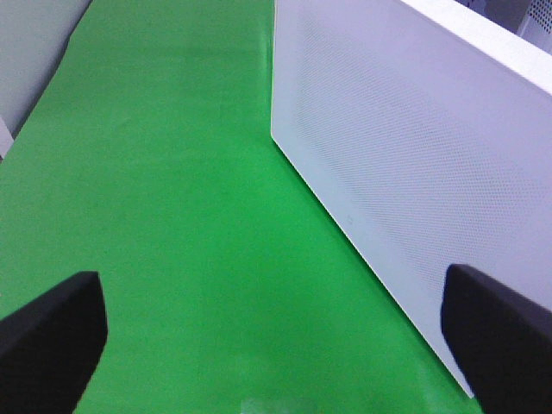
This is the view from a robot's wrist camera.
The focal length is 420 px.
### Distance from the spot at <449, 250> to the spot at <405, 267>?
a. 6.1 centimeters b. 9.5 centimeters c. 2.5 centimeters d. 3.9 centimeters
a.

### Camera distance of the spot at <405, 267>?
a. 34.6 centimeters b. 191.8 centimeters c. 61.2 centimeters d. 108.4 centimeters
a.

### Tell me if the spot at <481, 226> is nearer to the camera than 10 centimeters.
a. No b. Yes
a.

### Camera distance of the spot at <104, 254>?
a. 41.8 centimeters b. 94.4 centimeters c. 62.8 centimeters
a.

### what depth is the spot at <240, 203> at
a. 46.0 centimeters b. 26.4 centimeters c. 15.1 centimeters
a.

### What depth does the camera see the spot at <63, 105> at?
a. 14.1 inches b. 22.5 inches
b.

